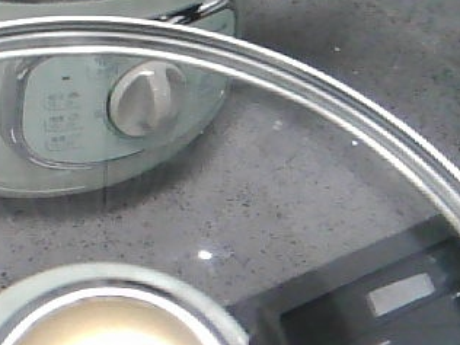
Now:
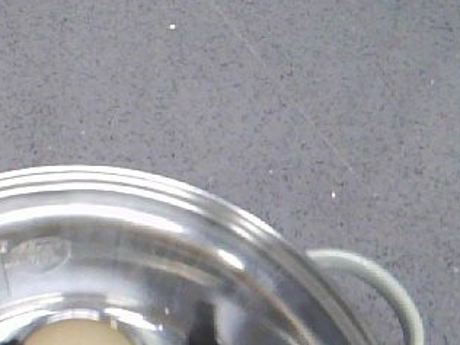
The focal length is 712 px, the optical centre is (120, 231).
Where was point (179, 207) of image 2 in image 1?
out of view
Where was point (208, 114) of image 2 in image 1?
out of view
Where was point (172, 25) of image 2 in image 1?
out of view
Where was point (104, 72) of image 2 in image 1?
out of view
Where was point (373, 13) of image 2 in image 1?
out of view
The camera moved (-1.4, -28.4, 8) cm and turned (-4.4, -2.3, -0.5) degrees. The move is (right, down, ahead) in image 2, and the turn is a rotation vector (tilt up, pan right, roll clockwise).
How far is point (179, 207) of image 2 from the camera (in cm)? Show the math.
Match in image 1: out of view, so can't triangulate
Depth by eye ≈ 32.1 cm
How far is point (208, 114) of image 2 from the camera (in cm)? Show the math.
Match in image 1: out of view, so can't triangulate
Depth by eye ≈ 54.2 cm
